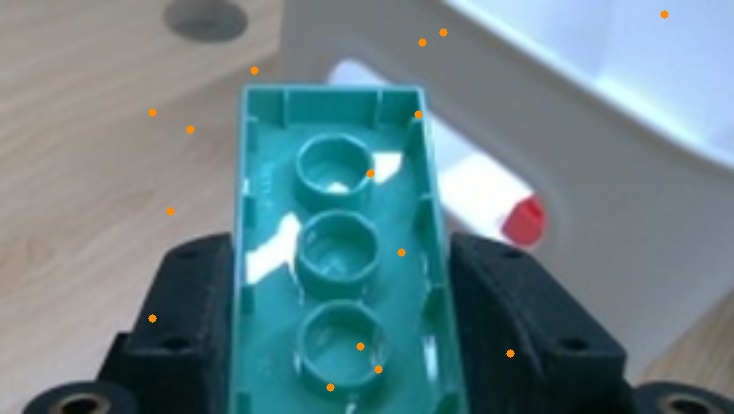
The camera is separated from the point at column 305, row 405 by nine centimetres.
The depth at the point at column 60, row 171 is thirty-one centimetres.
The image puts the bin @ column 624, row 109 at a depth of seventeen centimetres.
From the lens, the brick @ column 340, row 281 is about nine centimetres away.
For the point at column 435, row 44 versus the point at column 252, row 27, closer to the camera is the point at column 435, row 44.
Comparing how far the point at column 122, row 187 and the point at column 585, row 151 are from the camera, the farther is the point at column 122, row 187.
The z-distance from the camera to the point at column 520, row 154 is nineteen centimetres.
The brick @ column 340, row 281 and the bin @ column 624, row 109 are ten centimetres apart.
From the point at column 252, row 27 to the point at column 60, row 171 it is sixteen centimetres.
